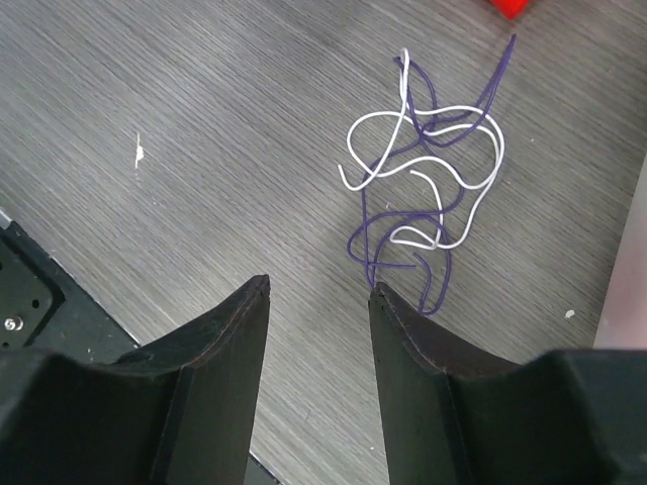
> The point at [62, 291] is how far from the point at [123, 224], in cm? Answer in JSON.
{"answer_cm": 6.8}
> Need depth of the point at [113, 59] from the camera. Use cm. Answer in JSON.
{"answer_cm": 26.4}
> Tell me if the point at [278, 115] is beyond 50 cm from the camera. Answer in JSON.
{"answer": false}
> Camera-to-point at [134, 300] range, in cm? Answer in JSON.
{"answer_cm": 26.3}
